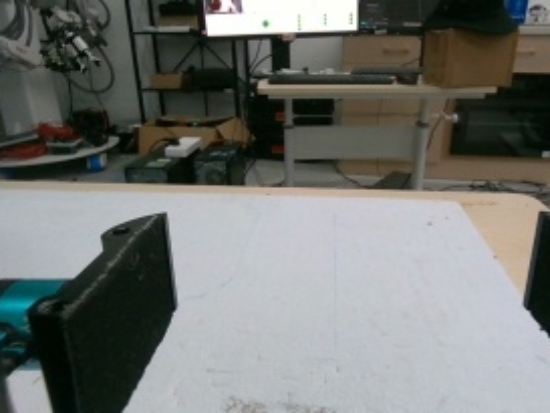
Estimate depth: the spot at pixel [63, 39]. 2.92 metres
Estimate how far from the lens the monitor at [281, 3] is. 1.72 metres
